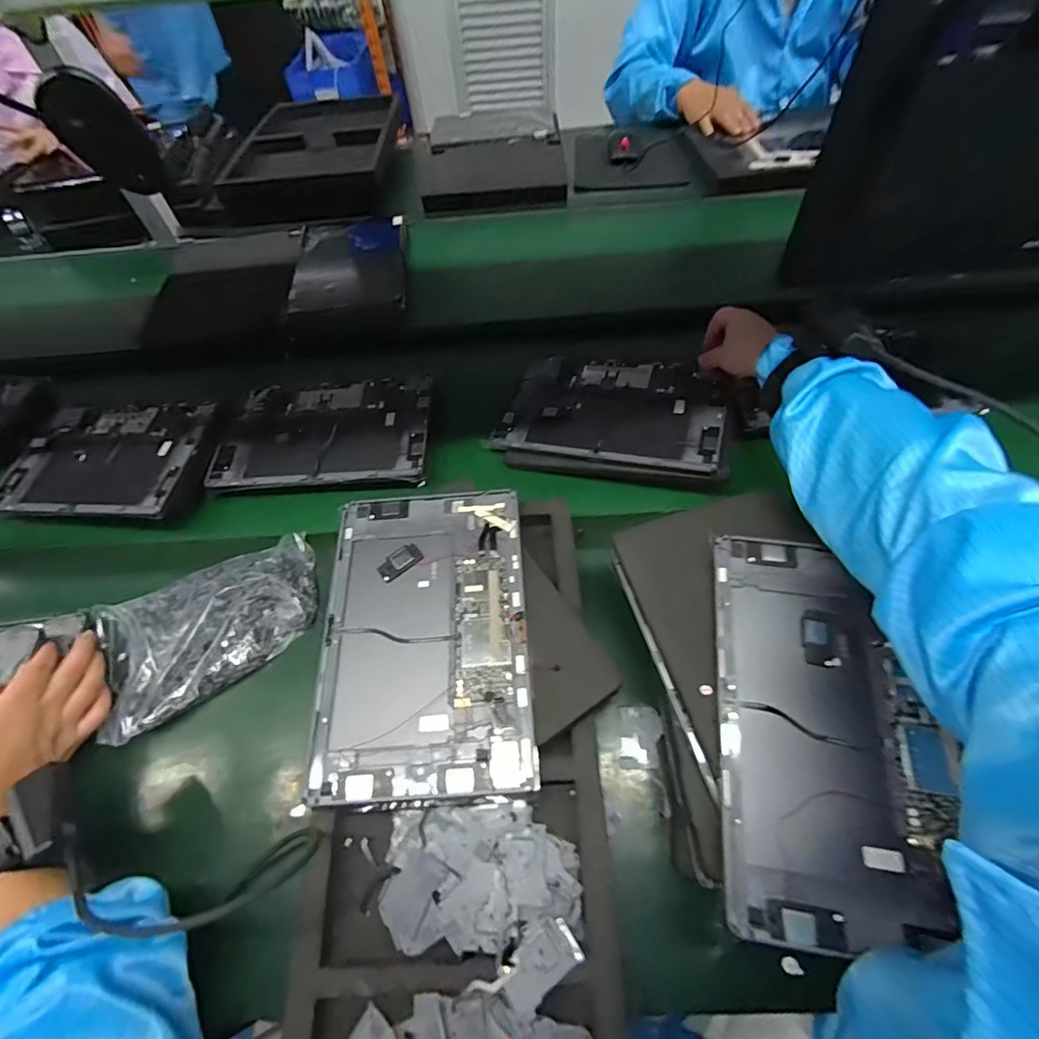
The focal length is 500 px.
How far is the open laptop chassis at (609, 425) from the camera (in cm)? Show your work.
Edge pixels: (492, 431), (727, 450)
Actual size ~ 27.8 cm
Size in pixels = sqrt((727 - 492)**2 + (450 - 431)**2) = 236 px
Distance = focal length * actual size / size in pixels = 500 * 27.8 / 236 = 58.9 cm
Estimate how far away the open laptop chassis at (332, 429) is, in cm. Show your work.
Edge pixels: (220, 441), (429, 432)
Actual size ~ 25.4 cm
Size in pixels = sqrt((429 - 220)**2 + (441 - 432)**2) = 209 px
Distance = focal length * actual size / size in pixels = 500 * 25.4 / 209 = 60.8 cm
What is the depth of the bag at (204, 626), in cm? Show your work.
Edge pixels: (300, 535), (100, 744)
Actual size ~ 28.0 cm
Size in pixels = sqrt((300 - 100)**2 + (744 - 535)**2) = 289 px
Distance = focal length * actual size / size in pixels = 500 * 28.0 / 289 = 48.4 cm
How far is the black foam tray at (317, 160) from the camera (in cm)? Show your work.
Edge pixels: (217, 178), (390, 165)
Actual size ~ 33.4 cm
Size in pixels = sqrt((390 - 217)**2 + (178 - 165)**2) = 173 px
Distance = focal length * actual size / size in pixels = 500 * 33.4 / 173 = 96.5 cm
